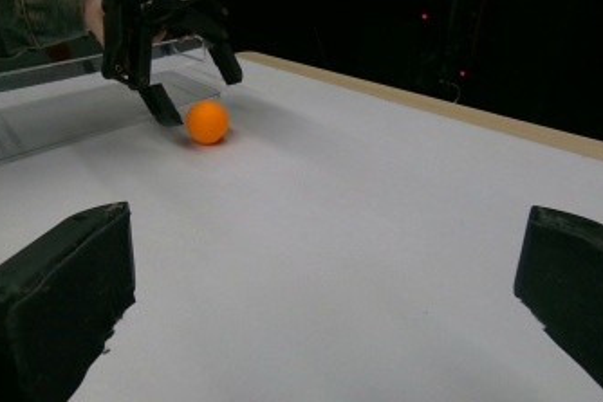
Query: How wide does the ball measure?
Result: 4.0 centimeters
